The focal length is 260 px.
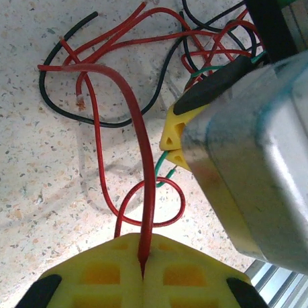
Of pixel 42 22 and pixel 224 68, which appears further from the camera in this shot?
pixel 42 22

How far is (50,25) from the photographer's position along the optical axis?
0.163 m

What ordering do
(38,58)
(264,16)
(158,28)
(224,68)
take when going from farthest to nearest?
(158,28) > (38,58) > (224,68) > (264,16)

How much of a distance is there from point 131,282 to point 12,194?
4.63 inches

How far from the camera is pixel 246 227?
0.062 meters

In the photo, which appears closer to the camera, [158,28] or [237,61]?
[237,61]

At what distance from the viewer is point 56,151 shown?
6.41 inches

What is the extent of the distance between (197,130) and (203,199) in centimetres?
17.9

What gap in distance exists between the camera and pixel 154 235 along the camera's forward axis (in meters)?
0.089

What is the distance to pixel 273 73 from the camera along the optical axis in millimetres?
62

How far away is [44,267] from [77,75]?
12.4cm

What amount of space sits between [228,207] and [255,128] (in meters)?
0.023

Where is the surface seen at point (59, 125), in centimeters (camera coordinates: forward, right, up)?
(16.5, -6.0, 1.8)

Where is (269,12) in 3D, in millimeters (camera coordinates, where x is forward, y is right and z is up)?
(90, 39, 48)

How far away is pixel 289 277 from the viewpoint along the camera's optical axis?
0.961 ft

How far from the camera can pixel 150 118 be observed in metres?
0.202

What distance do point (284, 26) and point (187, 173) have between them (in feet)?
0.472

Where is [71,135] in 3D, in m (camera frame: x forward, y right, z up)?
(0.168, -0.054, 0.012)

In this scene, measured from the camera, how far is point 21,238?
0.494ft

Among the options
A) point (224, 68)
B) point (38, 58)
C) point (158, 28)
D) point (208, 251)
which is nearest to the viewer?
point (224, 68)

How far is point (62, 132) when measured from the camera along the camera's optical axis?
0.542ft

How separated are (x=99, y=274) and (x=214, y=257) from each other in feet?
0.611

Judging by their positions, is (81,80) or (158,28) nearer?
(81,80)
